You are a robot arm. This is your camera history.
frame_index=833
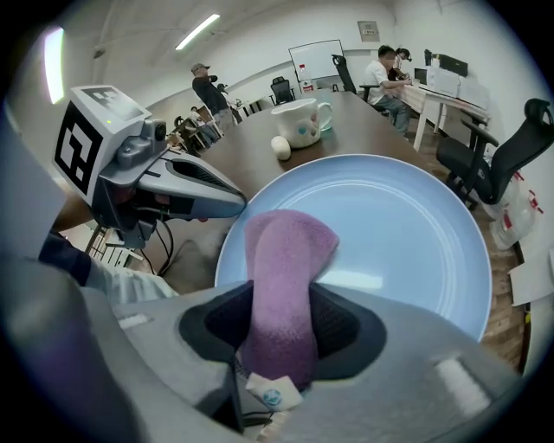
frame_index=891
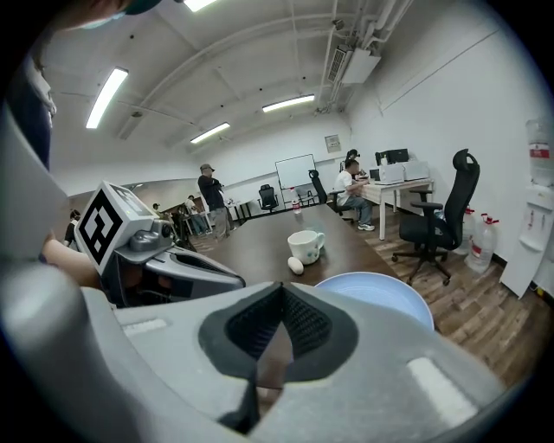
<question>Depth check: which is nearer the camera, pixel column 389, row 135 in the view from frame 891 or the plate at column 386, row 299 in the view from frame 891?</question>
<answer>plate at column 386, row 299 in the view from frame 891</answer>
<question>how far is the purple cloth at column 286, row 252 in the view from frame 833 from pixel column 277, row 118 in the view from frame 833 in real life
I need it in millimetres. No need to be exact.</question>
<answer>263</answer>
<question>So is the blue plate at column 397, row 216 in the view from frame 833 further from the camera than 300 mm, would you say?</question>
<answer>No.</answer>
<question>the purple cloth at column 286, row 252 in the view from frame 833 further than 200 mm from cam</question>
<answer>No.</answer>
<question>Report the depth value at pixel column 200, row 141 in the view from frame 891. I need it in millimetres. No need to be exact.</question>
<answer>4041</answer>
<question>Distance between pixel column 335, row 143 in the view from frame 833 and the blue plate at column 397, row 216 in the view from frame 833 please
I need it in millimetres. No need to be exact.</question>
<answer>200</answer>
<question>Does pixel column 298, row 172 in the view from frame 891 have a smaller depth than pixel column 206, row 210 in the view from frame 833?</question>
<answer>No.</answer>
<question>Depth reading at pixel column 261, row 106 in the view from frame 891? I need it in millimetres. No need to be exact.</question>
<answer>3103</answer>
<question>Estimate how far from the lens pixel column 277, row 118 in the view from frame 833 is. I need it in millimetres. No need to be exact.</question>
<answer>226</answer>
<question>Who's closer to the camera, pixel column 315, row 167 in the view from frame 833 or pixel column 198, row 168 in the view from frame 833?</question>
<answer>pixel column 198, row 168 in the view from frame 833</answer>
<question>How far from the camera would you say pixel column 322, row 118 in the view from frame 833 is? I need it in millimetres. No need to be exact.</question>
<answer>251</answer>
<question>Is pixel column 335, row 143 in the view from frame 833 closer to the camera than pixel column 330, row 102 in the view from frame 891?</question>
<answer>Yes.</answer>
